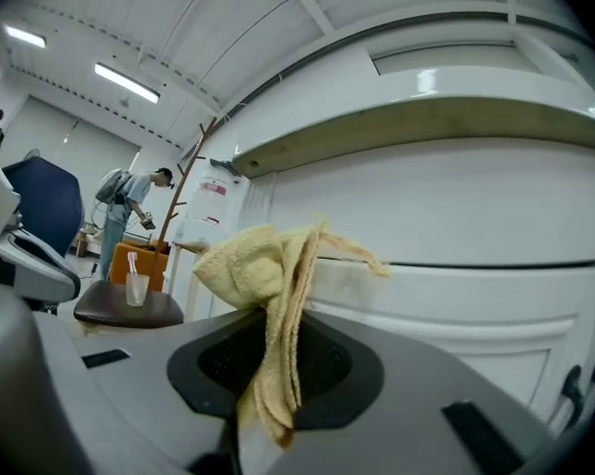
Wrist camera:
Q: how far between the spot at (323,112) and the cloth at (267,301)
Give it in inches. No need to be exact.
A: The estimated distance from the cloth at (267,301) to the spot at (323,112) is 6 inches.
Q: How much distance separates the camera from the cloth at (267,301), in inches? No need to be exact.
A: The cloth at (267,301) lies at roughly 4 inches from the camera.
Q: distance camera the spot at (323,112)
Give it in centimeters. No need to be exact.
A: The depth of the spot at (323,112) is 11 centimeters.
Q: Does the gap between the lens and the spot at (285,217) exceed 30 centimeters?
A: nope
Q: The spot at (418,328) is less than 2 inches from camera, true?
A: nope
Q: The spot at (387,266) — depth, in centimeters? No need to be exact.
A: The spot at (387,266) has a depth from the camera of 10 centimeters.
